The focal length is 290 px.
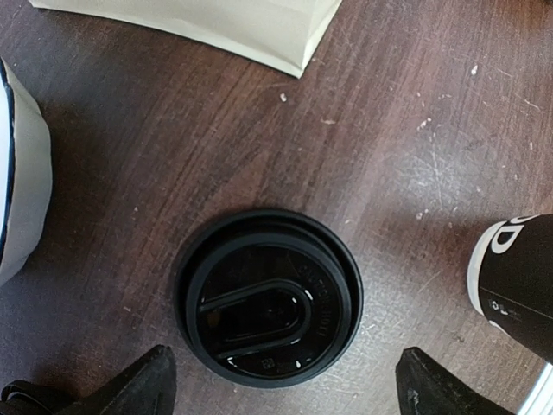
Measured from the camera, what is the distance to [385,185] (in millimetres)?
138

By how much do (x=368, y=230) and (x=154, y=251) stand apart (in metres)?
0.105

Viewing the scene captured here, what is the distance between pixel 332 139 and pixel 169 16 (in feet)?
0.333

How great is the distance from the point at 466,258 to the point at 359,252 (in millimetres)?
67

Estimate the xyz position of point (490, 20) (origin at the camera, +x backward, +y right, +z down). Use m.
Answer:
(-0.142, 0.150, -0.142)

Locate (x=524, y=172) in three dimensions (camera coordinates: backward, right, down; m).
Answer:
(-0.144, 0.157, -0.029)

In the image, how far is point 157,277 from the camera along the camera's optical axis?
131 mm

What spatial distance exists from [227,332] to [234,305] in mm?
13

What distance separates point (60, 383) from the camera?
0.128 meters

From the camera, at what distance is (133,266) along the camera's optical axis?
13.1 cm

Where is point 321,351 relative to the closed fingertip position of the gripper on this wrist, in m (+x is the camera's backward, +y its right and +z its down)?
(-0.027, 0.016, 0.007)

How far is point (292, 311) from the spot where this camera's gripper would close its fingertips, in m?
0.029

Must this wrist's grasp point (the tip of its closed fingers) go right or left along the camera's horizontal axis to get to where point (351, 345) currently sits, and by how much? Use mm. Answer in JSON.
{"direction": "right", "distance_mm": 33}

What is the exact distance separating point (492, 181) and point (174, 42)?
0.197 metres

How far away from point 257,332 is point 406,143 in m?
0.117

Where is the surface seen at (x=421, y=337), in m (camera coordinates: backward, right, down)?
(-0.140, 0.076, 0.068)

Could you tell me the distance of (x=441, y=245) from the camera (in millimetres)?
140

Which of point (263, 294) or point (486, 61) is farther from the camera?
point (486, 61)

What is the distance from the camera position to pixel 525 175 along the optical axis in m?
0.144

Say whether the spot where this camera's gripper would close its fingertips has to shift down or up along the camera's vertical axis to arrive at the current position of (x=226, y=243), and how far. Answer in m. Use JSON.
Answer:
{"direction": "up", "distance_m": 0.042}

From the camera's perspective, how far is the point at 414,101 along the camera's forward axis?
138 mm

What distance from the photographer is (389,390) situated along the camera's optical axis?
14.0 cm

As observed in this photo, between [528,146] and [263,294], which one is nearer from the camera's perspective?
[263,294]

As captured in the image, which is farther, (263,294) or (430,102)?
(430,102)

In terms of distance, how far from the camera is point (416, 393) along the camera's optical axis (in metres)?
0.078
